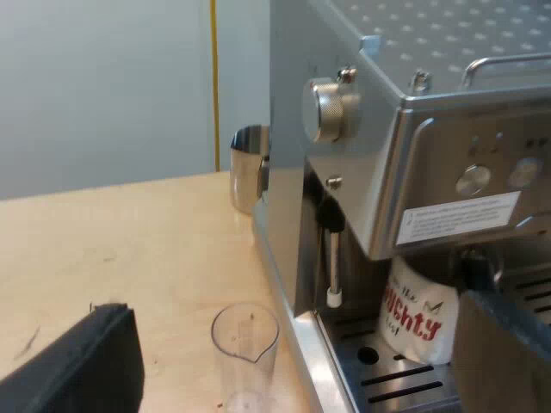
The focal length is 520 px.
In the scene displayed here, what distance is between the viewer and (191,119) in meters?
1.090

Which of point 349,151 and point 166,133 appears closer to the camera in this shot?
point 349,151

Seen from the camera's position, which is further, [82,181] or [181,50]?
[82,181]

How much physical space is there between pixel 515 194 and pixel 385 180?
8.2 centimetres

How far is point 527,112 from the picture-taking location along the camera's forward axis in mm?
251

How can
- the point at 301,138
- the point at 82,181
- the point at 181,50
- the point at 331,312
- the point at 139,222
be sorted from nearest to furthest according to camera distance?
the point at 301,138
the point at 331,312
the point at 139,222
the point at 181,50
the point at 82,181

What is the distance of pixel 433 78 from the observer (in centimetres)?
24.6

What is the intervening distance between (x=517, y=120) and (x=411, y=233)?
0.252ft

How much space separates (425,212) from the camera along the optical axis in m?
0.277

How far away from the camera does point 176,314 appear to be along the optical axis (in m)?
0.543

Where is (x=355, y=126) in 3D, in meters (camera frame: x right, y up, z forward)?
(0.040, 0.051, 0.285)

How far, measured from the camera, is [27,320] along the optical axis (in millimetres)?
531

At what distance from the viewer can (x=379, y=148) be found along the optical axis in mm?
260

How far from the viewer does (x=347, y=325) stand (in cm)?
46.9

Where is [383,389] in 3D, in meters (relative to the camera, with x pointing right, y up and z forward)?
(0.081, -0.137, 0.422)

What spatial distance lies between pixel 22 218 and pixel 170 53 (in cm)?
48.5

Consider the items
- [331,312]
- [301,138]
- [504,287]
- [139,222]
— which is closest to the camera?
[301,138]

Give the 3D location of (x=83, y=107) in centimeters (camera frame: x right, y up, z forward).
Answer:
(-38.1, 21.6, 100.7)

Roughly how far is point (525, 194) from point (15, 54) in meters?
0.909

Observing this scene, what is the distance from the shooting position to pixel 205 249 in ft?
2.029

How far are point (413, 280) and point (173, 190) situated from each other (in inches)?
15.86

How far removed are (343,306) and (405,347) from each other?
0.069m

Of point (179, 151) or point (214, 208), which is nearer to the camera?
point (214, 208)
